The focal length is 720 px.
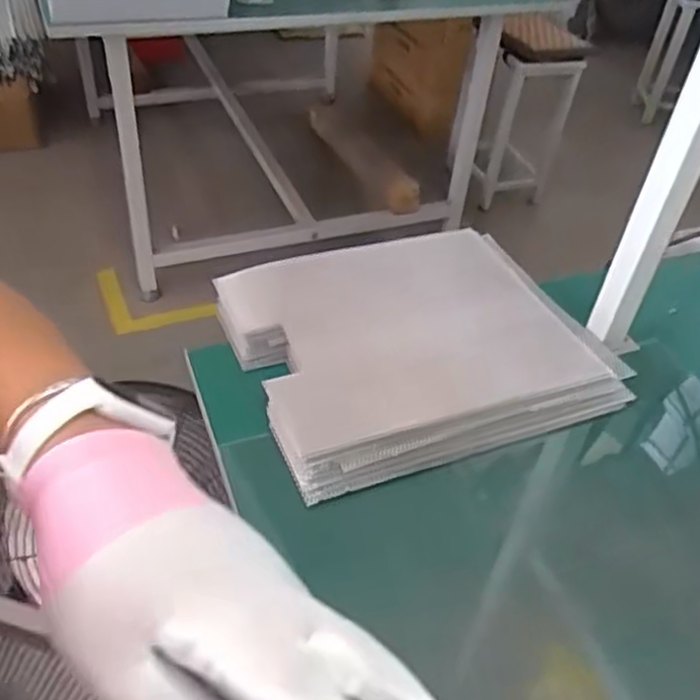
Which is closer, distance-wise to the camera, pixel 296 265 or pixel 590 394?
pixel 590 394

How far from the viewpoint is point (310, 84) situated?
257.6 cm

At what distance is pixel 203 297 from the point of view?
194.5cm

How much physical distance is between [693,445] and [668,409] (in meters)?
0.063

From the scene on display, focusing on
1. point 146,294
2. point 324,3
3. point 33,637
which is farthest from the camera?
point 146,294

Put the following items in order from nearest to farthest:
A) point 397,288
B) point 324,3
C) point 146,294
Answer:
1. point 397,288
2. point 324,3
3. point 146,294

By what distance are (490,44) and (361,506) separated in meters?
1.245

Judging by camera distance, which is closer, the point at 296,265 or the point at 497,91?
the point at 296,265

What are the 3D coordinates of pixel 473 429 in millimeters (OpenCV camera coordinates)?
(113, 73, 660)

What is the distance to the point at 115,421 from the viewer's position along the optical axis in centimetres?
29.1

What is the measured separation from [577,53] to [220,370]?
5.366ft

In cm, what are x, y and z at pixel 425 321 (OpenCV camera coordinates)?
(8.0, -3.0, 75.8)

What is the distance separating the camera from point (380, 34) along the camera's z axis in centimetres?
229.3

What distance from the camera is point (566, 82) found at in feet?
6.598

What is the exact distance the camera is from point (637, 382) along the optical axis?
110.2cm

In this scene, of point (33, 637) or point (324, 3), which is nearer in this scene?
point (33, 637)

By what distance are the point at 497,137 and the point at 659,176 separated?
1.538 metres

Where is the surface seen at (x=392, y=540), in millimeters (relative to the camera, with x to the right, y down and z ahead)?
(66, 301, 1134)

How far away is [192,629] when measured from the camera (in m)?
0.227

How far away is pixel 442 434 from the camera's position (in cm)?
65.2

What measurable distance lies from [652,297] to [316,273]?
1.280 feet

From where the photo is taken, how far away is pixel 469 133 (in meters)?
2.035

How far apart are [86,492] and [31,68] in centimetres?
157.4
